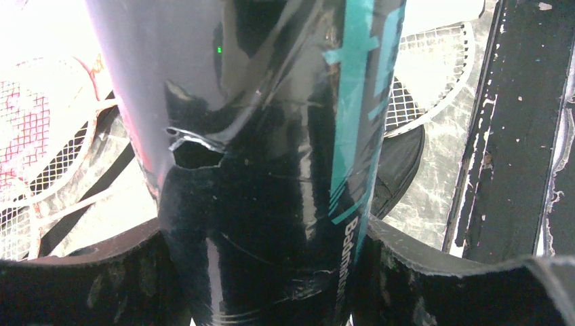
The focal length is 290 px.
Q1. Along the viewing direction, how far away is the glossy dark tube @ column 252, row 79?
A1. roughly 5.4 cm

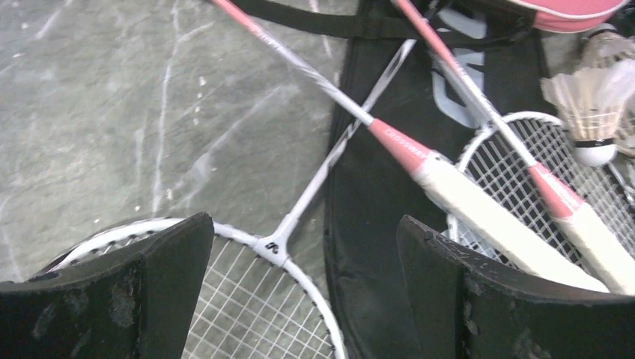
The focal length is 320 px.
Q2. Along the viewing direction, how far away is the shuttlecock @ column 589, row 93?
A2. roughly 24.5 cm

